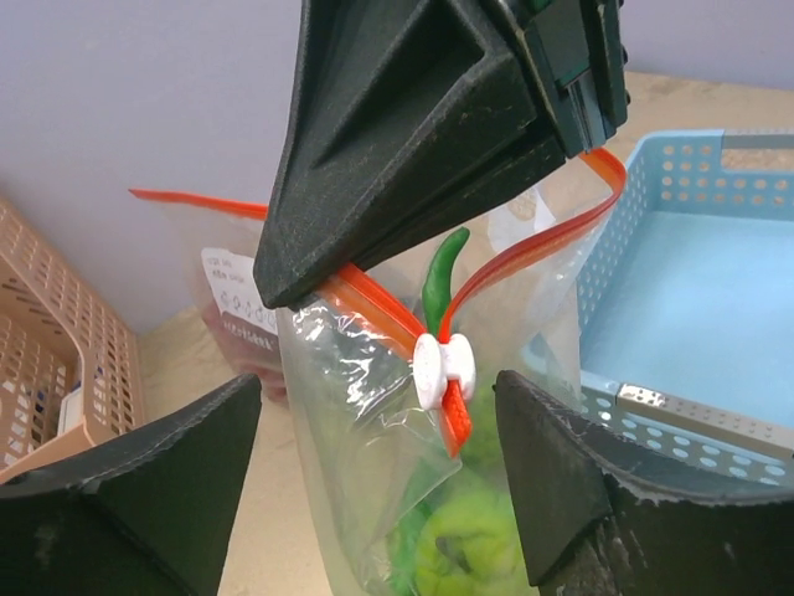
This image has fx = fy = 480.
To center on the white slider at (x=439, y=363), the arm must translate right.
